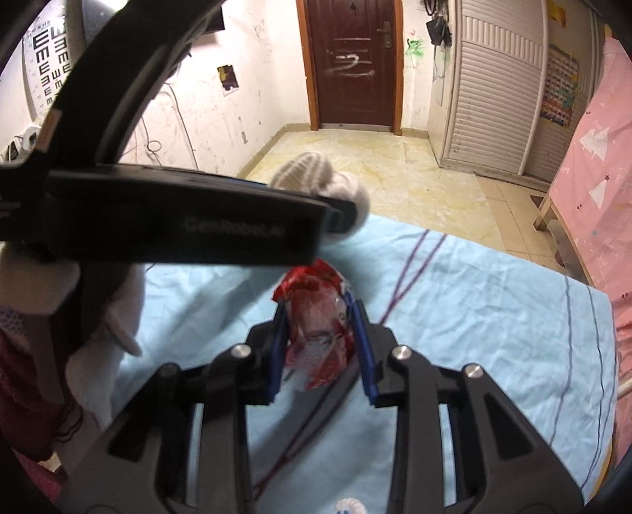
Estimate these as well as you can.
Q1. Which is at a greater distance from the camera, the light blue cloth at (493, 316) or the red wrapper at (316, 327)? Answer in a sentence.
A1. Between the light blue cloth at (493, 316) and the red wrapper at (316, 327), the object deeper in the scene is the light blue cloth.

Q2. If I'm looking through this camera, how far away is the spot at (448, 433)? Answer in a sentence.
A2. In camera coordinates, the spot at (448, 433) has a depth of 9.8 centimetres.

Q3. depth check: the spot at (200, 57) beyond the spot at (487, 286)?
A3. yes

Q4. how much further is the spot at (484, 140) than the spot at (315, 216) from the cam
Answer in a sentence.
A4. The depth of the spot at (484, 140) exceeds that of the spot at (315, 216) by 130.9 centimetres.

